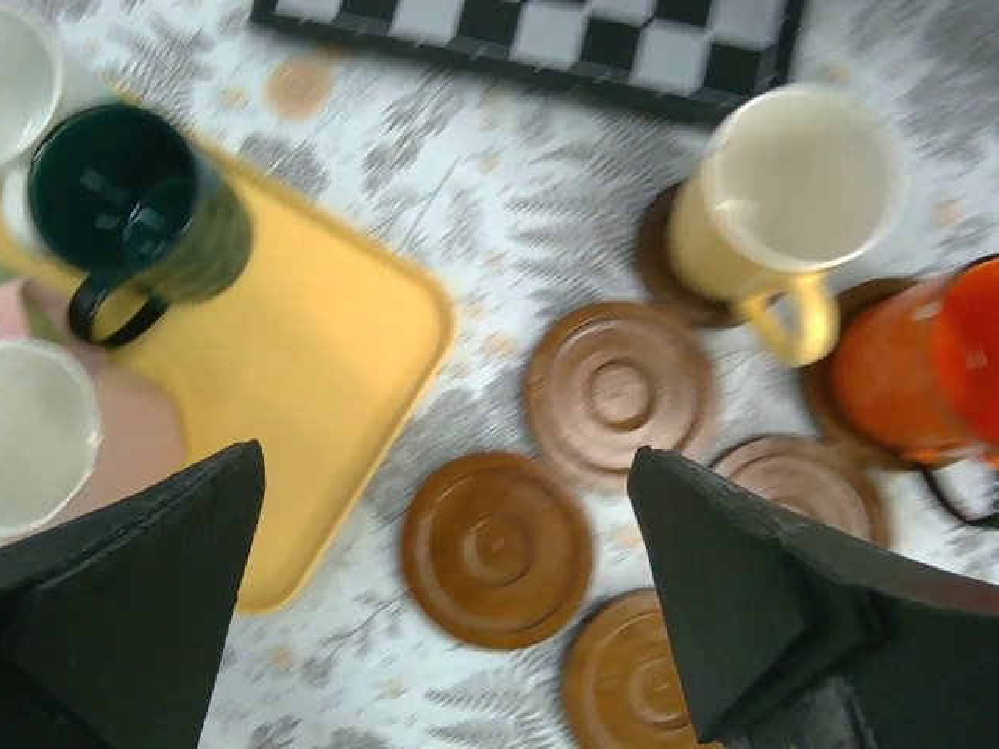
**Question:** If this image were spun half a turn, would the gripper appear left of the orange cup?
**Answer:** No

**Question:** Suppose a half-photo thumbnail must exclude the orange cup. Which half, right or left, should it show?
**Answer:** Left

